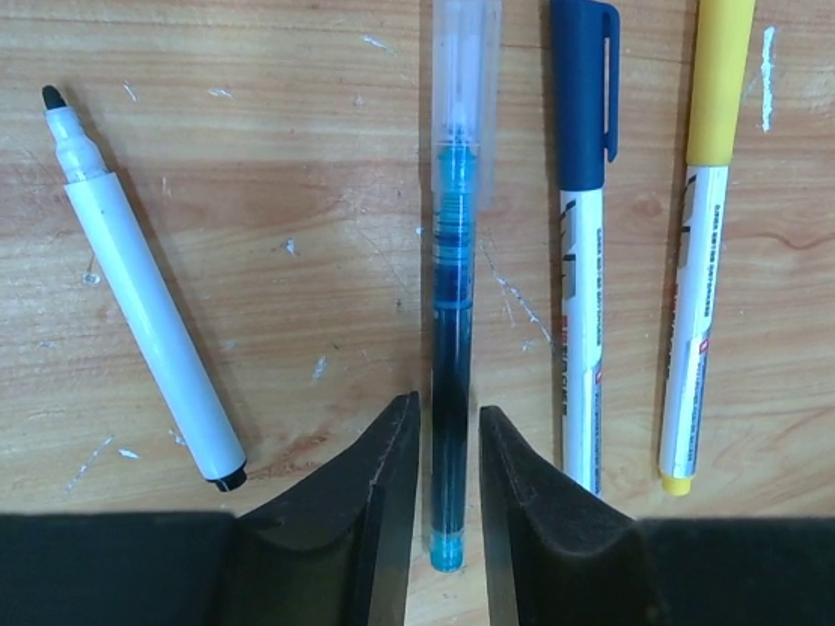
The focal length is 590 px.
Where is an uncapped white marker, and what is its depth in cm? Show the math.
Position in the image: (145, 297)
Edge pixels: (46, 87), (232, 490)
Apparent size = √((232 - 46)² + (490 - 87)²) = 444 px
Physical size ≈ 8.6 cm
Depth = focal length · physical size / apparent size = 590 · 8.6 / 444 = 11.4 cm
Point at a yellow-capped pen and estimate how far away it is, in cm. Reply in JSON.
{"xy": [703, 245], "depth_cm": 15.5}
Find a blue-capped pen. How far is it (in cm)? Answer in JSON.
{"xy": [579, 276], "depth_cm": 14.6}
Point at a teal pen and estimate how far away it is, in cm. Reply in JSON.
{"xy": [451, 320], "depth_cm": 13.8}
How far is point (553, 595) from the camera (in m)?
0.048
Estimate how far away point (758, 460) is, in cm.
20.6
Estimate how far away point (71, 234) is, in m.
0.113
